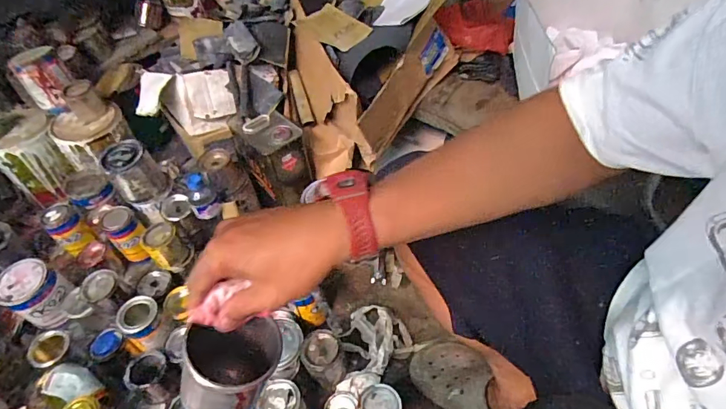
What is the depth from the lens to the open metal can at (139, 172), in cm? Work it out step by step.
Edge pixels: (115, 143), (155, 200)
True size parallel to the image plane ~ 15.6 cm
Size in pixels = sqrt((155 - 115)**2 + (200 - 143)**2) = 70 px
Focal length ~ 440 px
Depth = focal length * true size / size in pixels = 440 * 15.6 / 70 = 98.1 cm
